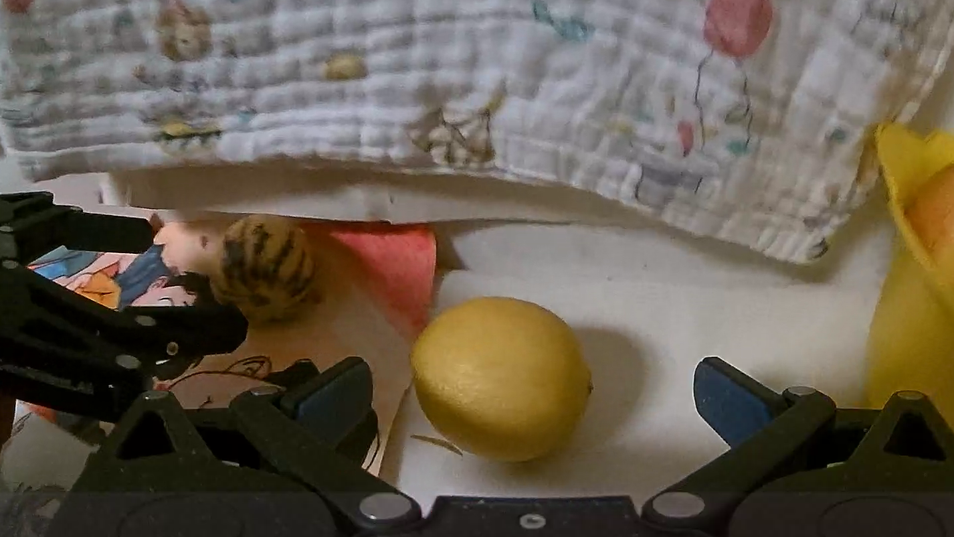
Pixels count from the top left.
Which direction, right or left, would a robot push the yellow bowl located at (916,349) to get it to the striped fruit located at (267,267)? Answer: left
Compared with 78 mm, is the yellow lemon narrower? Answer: yes
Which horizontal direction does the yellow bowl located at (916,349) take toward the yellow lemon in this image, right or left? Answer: left
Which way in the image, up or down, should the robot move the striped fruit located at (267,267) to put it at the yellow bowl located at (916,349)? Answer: down
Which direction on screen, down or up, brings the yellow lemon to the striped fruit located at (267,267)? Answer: up
